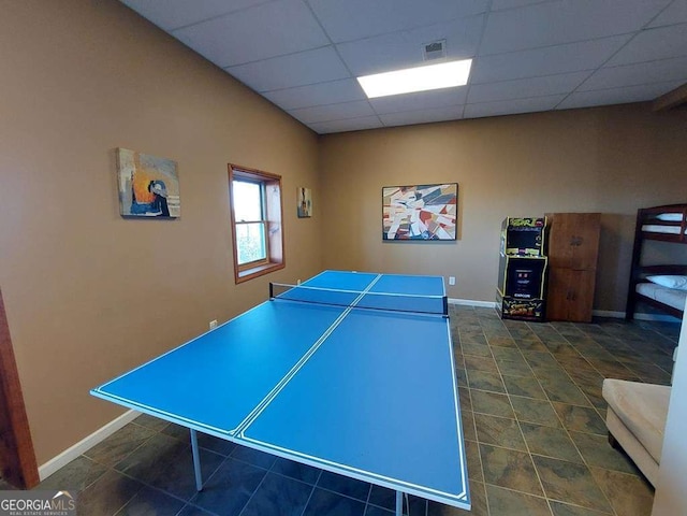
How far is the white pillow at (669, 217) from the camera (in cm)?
316.0
